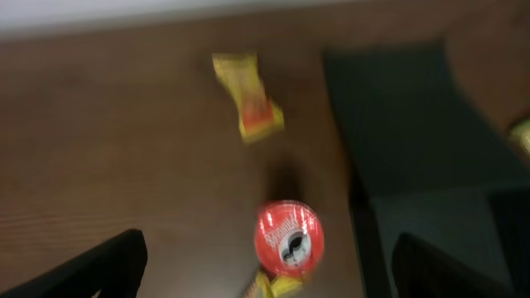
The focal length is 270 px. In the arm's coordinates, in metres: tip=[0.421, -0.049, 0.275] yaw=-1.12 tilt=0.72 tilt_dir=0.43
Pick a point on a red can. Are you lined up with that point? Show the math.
Red can: at (290, 233)
Spot straight below the gripper: (262, 228)
Offset right in the image ≈ 0.027 m
Offset up in the image ≈ -0.003 m
Image right, in the arm's axes = (cos(yaw), sin(yaw)) = (cos(-1.12), sin(-1.12)) = (0.436, -0.900)
Image up, in the arm's axes = (-sin(yaw), cos(yaw)) = (0.900, 0.436)
Move = offset right × image right + offset up × image up = 0.027 × (0.436, -0.900) + (-0.003) × (0.900, 0.436) = (0.009, -0.026) m
Goal = tip + move = (0.421, -0.049) + (0.009, -0.026) = (0.430, -0.075) m
Length of the move = √(0.009² + (-0.026)²) = 0.028 m
Lined up (within 0.02 m)? 0.028 ≥ 0.02, so no
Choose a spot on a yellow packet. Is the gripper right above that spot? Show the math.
Yellow packet: at (234, 65)
Spot straight below the gripper: (262, 228)
Offset right in the image ≈ -0.041 m
Offset up in the image ≈ 0.222 m
Image right, in the arm's axes = (cos(yaw), sin(yaw)) = (cos(-1.12), sin(-1.12)) = (0.436, -0.900)
Image up, in the arm's axes = (-sin(yaw), cos(yaw)) = (0.900, 0.436)
Move = offset right × image right + offset up × image up = -0.041 × (0.436, -0.900) + 0.222 × (0.900, 0.436) = (0.182, 0.134) m
Goal = tip + move = (0.421, -0.049) + (0.182, 0.134) = (0.603, 0.085) m
Length of the move = √(0.182² + 0.134²) = 0.226 m
Lined up (within 0.02 m)? 0.226 ≥ 0.02, so no
